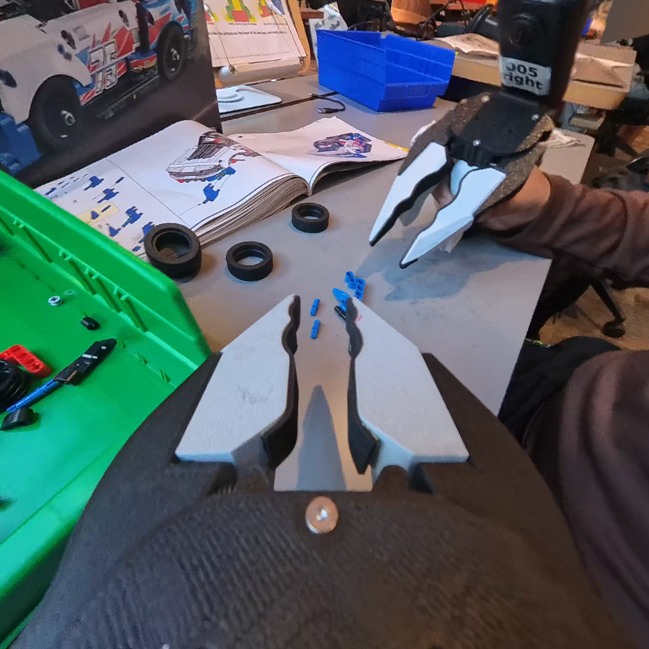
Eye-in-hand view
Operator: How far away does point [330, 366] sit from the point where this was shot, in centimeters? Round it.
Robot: I'd say 20 cm.
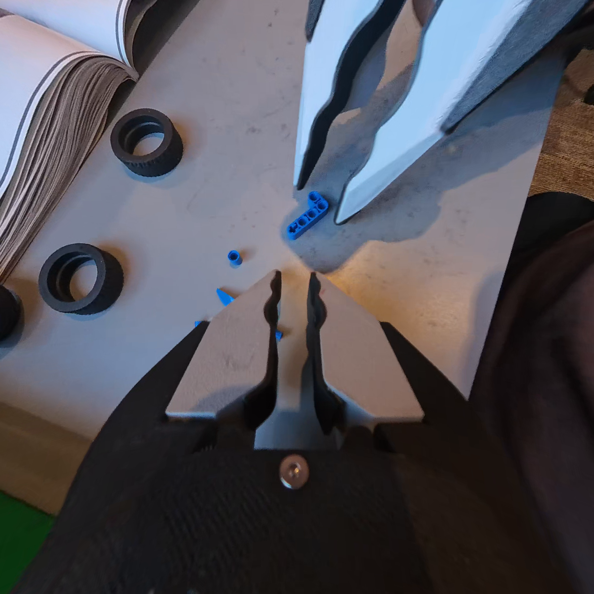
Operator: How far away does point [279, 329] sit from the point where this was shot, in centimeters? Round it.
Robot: I'd say 15 cm.
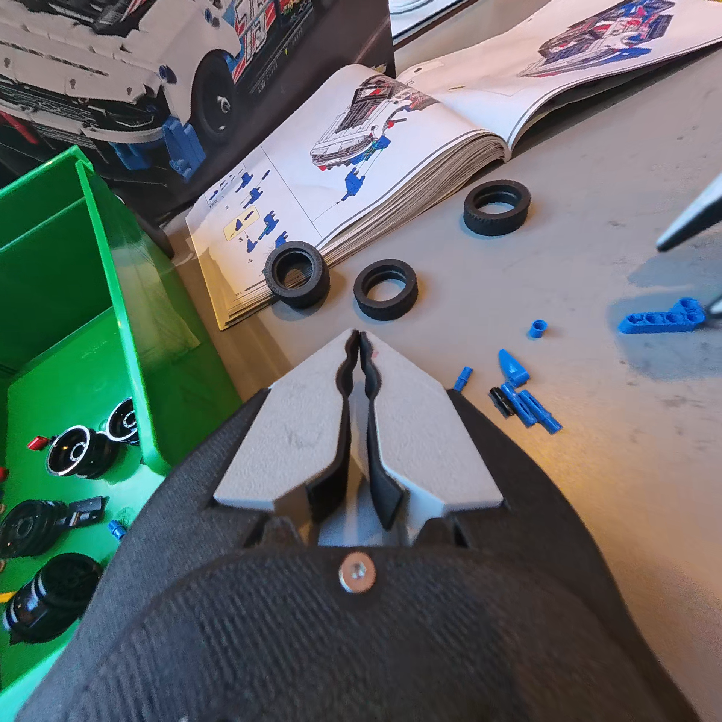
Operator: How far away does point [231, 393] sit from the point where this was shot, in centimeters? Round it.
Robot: I'd say 19 cm.
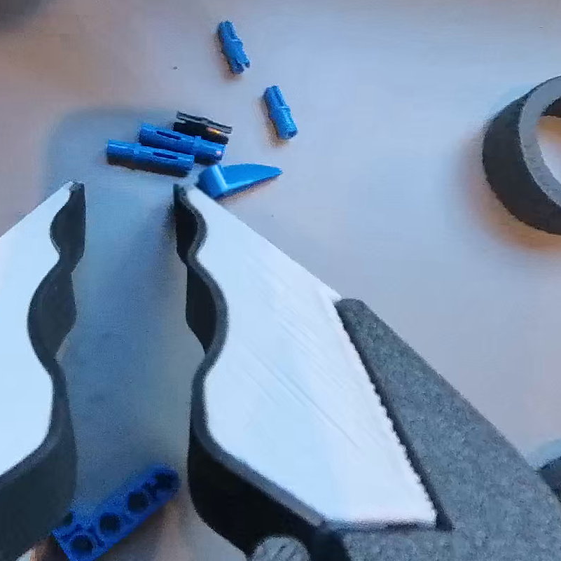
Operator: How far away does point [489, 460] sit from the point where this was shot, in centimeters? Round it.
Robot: I'd say 8 cm.
